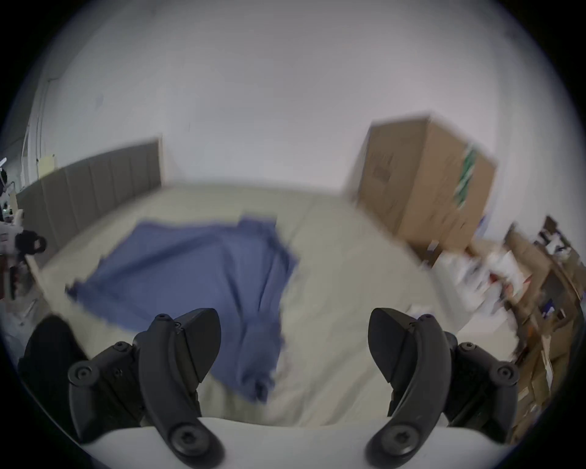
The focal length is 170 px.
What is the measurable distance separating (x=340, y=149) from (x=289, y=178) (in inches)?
15.45

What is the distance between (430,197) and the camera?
52.7 centimetres

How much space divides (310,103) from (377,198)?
27.86 inches

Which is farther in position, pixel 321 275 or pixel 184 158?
pixel 184 158

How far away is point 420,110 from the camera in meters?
0.786

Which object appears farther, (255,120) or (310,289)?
(255,120)

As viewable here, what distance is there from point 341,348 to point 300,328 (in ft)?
0.290

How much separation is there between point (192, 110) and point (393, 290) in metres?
1.505

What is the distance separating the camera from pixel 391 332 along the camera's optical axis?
0.212 ft

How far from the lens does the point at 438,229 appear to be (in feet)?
1.917

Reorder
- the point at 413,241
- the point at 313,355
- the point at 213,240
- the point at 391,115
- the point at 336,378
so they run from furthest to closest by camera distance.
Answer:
the point at 391,115 > the point at 413,241 > the point at 213,240 > the point at 313,355 > the point at 336,378

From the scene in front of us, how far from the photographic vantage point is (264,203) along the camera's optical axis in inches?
33.47

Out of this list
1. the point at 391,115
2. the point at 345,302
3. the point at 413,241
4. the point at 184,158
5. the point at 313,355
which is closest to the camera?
the point at 313,355

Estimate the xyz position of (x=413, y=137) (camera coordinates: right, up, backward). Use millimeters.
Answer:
(470, 380, -500)

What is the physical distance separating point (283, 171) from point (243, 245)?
2.465ft

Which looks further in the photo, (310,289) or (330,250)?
(330,250)

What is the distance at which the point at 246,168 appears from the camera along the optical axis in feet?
3.629

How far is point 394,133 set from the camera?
644 millimetres

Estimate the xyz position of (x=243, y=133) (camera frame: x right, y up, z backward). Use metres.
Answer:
(-0.328, 0.668, -0.987)

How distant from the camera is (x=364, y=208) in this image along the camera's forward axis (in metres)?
0.961

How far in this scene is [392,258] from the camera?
54.0 centimetres

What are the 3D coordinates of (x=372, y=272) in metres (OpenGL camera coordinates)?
(0.233, -0.111, -0.467)

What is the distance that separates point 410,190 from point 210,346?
0.719m
